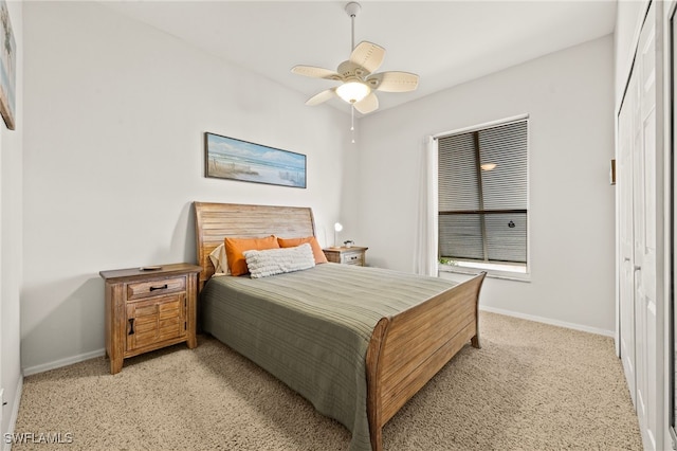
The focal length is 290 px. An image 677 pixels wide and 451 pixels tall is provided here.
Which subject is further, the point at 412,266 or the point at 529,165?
the point at 412,266

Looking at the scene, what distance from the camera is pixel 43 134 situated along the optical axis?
227cm

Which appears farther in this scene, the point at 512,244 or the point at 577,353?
the point at 512,244

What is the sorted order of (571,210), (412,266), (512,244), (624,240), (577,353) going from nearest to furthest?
(624,240)
(577,353)
(571,210)
(512,244)
(412,266)

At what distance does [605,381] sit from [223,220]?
11.8 feet

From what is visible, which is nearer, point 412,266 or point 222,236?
point 222,236

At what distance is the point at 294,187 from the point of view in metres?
4.11

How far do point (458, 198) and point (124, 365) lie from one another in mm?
4204

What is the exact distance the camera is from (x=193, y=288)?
2.64m

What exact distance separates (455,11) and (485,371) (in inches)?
119

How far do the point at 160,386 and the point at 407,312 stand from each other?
71.0 inches

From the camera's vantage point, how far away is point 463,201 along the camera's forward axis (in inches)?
163

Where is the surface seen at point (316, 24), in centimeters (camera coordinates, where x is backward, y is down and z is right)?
(-275, -190, -21)

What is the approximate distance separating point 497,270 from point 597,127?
183cm

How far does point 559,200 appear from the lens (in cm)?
319

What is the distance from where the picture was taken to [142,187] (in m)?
2.76

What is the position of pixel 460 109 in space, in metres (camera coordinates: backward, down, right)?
(-3.94, -1.57, 1.66)

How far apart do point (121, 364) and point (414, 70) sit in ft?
13.7

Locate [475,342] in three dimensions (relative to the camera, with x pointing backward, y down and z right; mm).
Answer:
(-2646, 1066, 1250)

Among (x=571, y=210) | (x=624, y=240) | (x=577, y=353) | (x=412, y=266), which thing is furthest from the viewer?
(x=412, y=266)

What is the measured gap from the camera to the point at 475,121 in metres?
3.81

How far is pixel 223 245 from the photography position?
122 inches

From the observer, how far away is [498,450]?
1454mm
